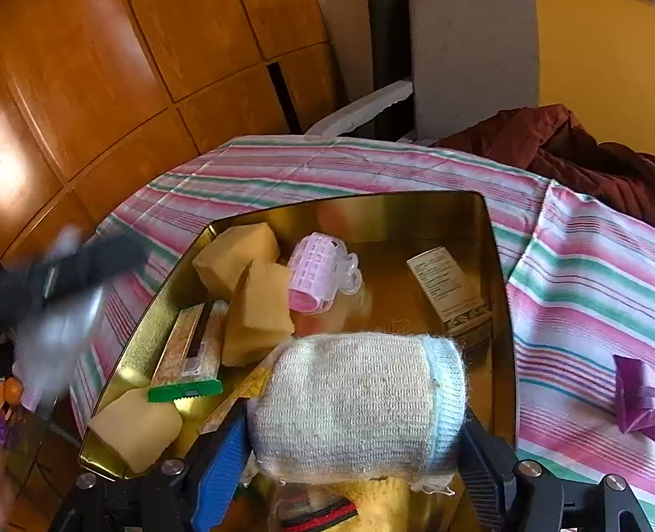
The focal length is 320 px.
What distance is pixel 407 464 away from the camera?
0.084 m

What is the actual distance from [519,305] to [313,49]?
4.367ft

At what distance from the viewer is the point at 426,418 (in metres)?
0.085

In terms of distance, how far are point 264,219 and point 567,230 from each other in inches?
12.09

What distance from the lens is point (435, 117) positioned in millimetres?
857

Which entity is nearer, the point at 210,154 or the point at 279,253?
the point at 279,253

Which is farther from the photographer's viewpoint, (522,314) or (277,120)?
(277,120)

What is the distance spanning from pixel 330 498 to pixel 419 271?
0.513 ft

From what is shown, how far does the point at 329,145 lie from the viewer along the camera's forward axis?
21.00 inches

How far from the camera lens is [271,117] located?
110.8cm

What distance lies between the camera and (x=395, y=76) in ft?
3.061

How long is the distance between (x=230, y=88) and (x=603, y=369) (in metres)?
1.169

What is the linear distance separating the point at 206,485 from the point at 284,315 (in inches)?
5.99

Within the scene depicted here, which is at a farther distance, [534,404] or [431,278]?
[431,278]

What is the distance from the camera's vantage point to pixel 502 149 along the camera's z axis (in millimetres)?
413

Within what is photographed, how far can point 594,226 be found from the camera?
0.790ft

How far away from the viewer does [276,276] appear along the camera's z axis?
0.231 metres

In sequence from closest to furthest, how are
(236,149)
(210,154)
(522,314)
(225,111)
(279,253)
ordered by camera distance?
(522,314) < (279,253) < (236,149) < (210,154) < (225,111)

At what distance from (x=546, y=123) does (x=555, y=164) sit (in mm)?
72

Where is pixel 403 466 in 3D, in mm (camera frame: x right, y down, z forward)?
(23, 62, 84)

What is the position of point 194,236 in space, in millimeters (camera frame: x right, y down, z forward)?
(-195, -49, 446)

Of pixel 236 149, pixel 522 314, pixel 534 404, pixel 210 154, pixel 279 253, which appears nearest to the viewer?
pixel 534 404

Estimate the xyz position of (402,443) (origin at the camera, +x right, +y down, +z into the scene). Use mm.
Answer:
(22, 53, 84)
